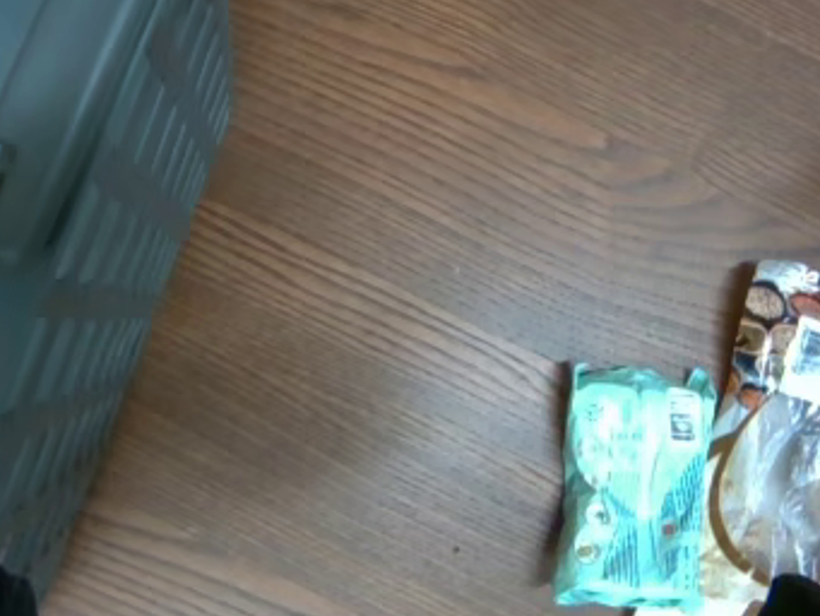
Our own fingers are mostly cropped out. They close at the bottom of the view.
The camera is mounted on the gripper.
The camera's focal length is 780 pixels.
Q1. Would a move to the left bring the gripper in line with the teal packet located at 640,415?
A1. nope

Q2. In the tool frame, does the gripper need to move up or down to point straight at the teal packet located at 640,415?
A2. down

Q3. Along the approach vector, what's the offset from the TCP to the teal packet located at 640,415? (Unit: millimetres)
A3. 261 millimetres

